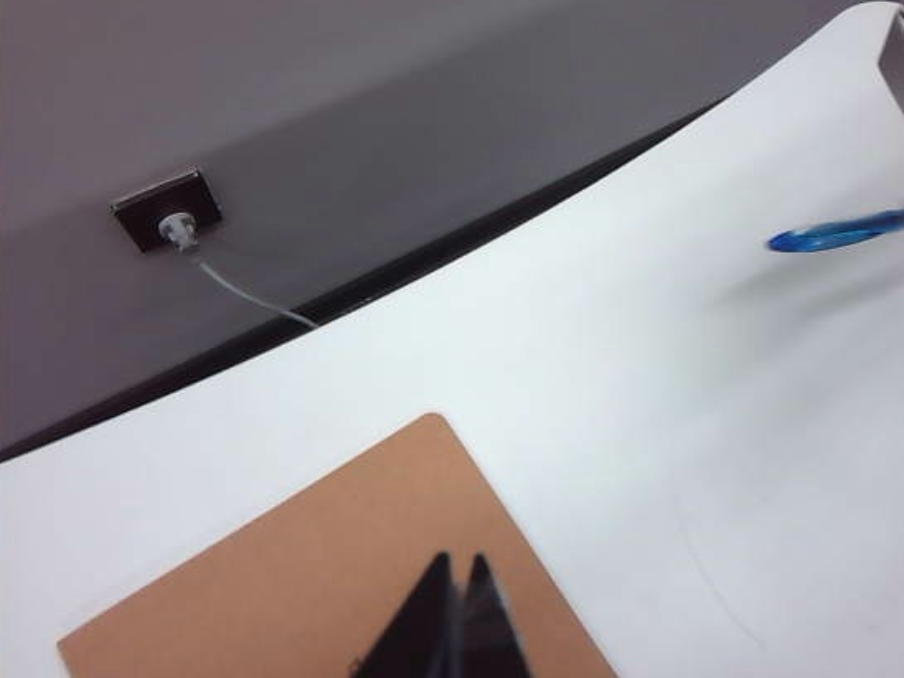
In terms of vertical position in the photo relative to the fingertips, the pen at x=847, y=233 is further up.
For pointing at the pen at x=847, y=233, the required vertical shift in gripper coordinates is down.
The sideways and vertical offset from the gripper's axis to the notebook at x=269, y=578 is 10.5 centimeters to the left and 19.0 centimeters down.
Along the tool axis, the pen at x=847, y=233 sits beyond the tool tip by 23.6 centimeters.
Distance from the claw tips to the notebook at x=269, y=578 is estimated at 26.9 centimeters.
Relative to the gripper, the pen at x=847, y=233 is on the right.
